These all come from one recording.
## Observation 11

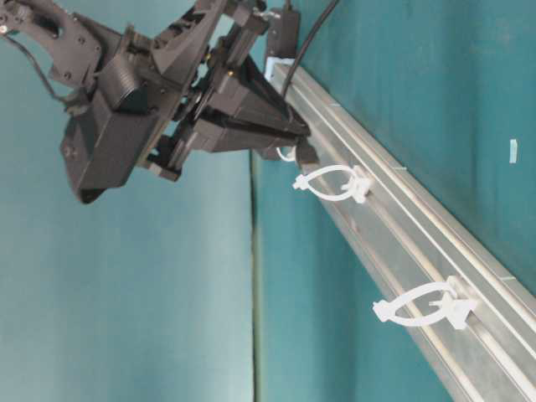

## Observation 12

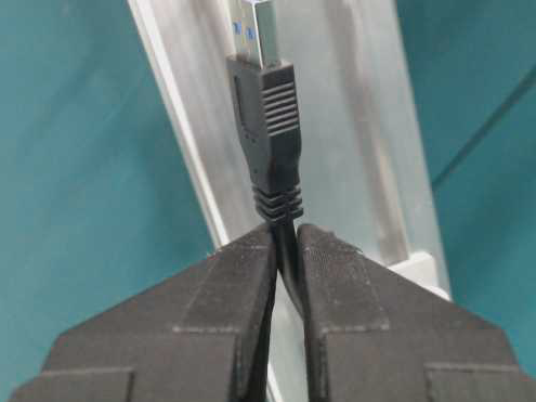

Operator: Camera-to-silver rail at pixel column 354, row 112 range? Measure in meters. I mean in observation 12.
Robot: The camera is 0.195 m from the silver rail at pixel column 354, row 112.
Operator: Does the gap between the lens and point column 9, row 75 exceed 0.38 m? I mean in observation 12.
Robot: no
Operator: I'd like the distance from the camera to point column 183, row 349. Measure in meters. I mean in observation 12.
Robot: 0.089 m.
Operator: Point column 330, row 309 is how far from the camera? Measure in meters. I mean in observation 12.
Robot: Estimated at 0.105 m.
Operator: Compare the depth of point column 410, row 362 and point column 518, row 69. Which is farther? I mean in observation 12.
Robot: Point column 518, row 69 lies farther out.
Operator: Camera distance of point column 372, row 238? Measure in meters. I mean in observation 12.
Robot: Maybe 0.210 m.
